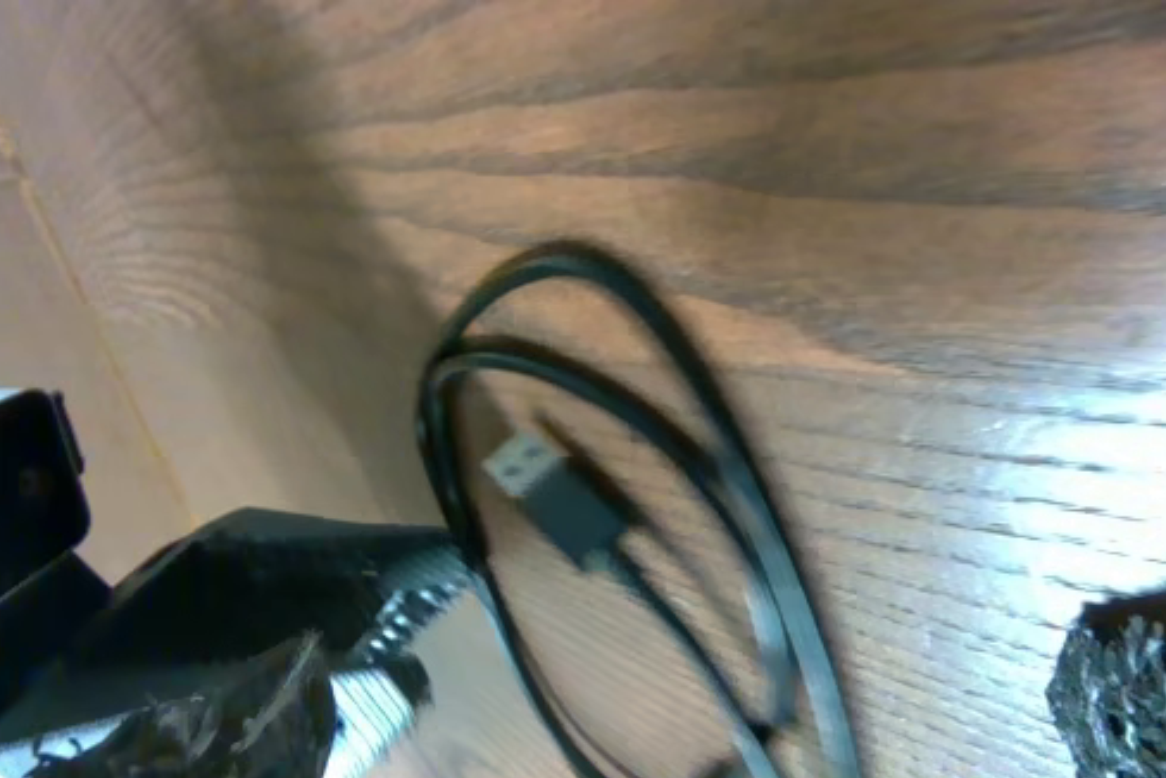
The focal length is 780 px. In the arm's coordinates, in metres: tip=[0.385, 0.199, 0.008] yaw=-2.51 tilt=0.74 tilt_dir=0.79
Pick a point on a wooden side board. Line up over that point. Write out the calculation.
Wooden side board: pixel (1045, 234)
Going straight down, the gripper lands at: (823, 593)
Offset right in the image ≈ 0.021 m
Offset up in the image ≈ 0.057 m
Image right, in the arm's axes = (cos(yaw), sin(yaw)) = (cos(-2.51), sin(-2.51)) = (-0.807, -0.590)
Image up, in the arm's axes = (-sin(yaw), cos(yaw)) = (0.590, -0.807)
Move = offset right · image right + offset up · image up = 0.021 · (-0.807, -0.590) + 0.057 · (0.590, -0.807) = (0.017, -0.058) m
Goal = tip + move = (0.385, 0.199) + (0.017, -0.058) = (0.402, 0.141) m
Length of the move = √(0.017² + (-0.058)²) = 0.060 m
Already lined up (within 0.02 m)? 0.060 ≥ 0.02, so no
